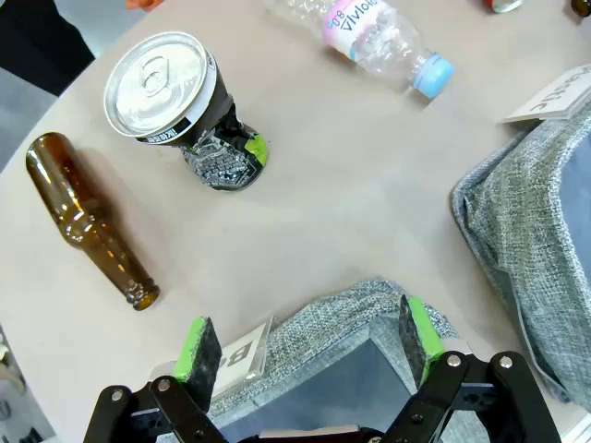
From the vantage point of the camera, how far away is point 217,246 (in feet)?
0.828

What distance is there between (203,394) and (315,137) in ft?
0.654

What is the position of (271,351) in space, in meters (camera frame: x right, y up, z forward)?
(-0.015, -0.071, 0.183)

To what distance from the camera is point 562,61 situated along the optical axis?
225 millimetres

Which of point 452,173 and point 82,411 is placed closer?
point 452,173

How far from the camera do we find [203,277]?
252mm

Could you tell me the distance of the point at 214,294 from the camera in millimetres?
249

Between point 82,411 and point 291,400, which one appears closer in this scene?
point 291,400

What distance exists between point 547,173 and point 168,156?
0.884 ft

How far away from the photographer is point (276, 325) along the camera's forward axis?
0.238m

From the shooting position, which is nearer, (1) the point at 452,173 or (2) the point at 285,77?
(1) the point at 452,173

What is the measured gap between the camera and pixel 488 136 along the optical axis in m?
0.232

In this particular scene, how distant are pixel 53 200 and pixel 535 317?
35.8 centimetres

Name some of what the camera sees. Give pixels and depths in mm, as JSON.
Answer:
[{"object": "brown bottle", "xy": [88, 222], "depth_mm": 227}, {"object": "black-and-silver can", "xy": [180, 111], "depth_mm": 126}]

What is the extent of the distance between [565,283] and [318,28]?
0.865 feet

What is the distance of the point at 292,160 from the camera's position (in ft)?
0.823

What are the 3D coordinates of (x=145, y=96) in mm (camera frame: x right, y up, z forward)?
(-67, 58, 129)

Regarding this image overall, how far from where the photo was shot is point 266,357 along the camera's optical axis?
17.8 cm
